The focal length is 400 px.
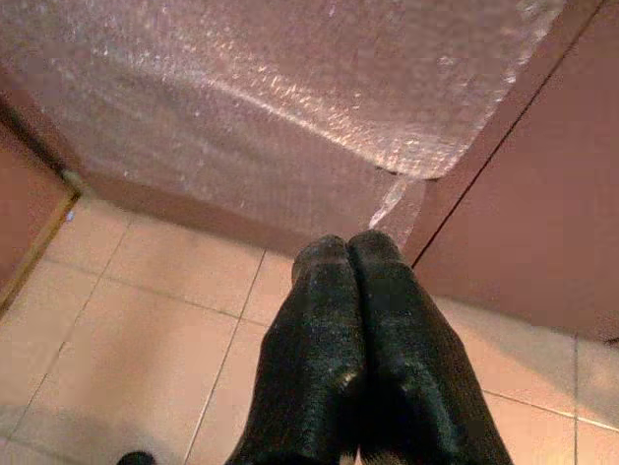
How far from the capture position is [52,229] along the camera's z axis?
34.37 inches

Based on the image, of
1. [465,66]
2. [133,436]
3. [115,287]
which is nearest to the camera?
[465,66]

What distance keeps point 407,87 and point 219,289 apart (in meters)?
0.657

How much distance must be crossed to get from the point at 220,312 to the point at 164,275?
14.8 centimetres

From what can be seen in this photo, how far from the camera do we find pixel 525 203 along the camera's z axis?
425 mm

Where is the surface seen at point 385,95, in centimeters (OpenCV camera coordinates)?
(4.7, -8.5, 24.3)

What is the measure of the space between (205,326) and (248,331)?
86 millimetres

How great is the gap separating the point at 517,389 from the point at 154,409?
2.178 feet

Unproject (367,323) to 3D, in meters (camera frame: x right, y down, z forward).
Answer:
(0.010, 0.015, 0.066)

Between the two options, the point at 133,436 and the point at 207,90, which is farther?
the point at 133,436

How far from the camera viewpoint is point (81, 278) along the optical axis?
32.47 inches

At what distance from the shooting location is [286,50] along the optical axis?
24.5 centimetres

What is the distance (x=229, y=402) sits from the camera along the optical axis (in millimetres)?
718

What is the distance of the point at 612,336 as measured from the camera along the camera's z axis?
710mm

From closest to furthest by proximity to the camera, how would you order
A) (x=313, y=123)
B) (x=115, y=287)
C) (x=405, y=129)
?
1. (x=405, y=129)
2. (x=313, y=123)
3. (x=115, y=287)

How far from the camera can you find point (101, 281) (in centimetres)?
82.2

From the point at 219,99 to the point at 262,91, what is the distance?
0.070 metres

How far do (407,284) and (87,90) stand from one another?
469 millimetres

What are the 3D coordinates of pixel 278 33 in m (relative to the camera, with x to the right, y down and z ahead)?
(-0.018, -0.119, 0.235)

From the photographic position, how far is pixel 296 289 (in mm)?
72

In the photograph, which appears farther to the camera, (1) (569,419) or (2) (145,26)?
(1) (569,419)

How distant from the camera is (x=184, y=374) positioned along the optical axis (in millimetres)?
738

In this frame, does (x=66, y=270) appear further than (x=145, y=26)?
Yes
